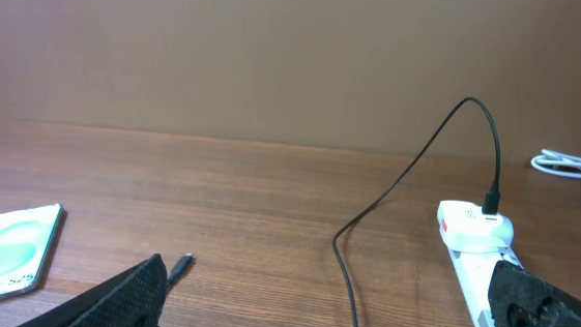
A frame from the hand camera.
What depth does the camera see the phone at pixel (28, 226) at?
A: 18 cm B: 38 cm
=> B
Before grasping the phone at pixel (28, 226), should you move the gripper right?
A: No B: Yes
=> A
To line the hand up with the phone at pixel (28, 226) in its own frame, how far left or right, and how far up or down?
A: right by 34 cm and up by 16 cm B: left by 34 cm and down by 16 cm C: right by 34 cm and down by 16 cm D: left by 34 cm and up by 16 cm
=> B
